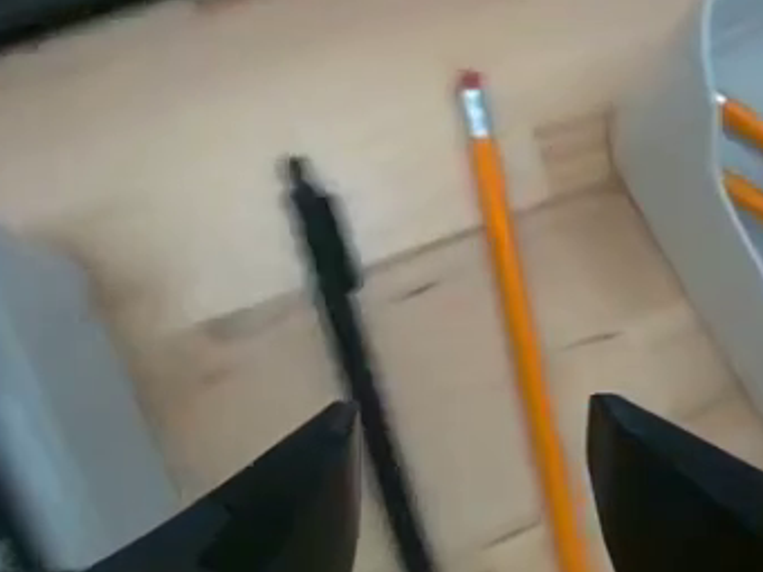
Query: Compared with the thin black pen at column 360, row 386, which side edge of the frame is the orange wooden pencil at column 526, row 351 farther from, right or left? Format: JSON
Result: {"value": "left"}
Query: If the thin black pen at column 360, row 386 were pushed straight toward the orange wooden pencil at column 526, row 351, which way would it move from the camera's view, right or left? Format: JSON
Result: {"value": "right"}
